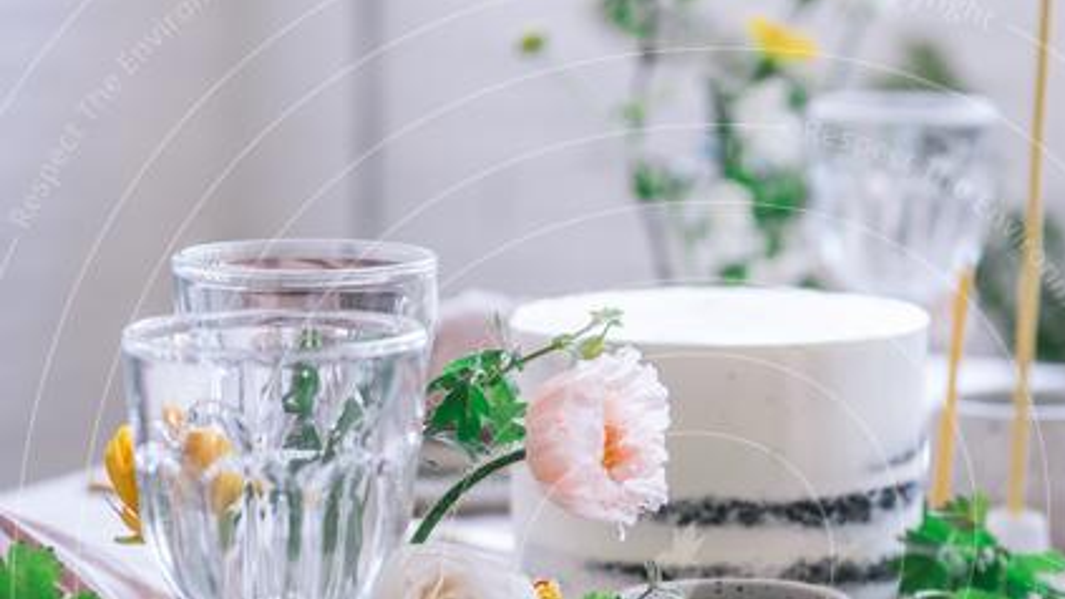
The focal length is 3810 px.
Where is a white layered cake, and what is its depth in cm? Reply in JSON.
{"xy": [756, 441], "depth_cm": 130.4}
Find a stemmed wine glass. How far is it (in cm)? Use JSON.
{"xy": [273, 504], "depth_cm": 108.0}
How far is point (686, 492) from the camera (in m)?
1.305
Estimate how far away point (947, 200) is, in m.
1.876
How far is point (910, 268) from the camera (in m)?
1.865
